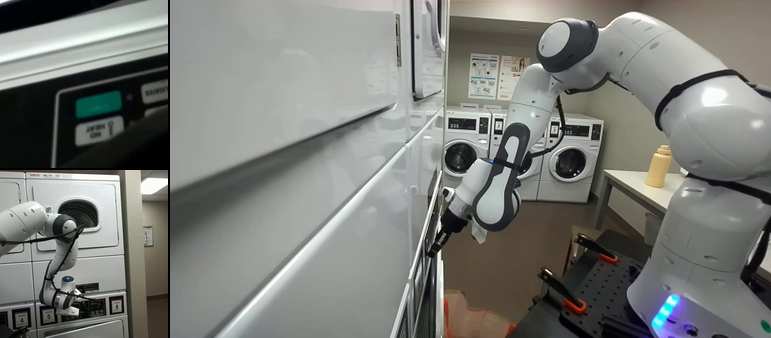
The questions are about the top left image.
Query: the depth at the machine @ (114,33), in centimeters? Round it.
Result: 22 cm
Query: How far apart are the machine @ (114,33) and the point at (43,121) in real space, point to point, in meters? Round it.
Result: 0.07 m
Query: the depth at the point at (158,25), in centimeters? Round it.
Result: 22 cm
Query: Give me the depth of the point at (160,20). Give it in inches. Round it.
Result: 8 in
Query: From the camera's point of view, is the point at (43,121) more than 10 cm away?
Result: yes
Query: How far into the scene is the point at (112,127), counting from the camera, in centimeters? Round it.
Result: 18 cm
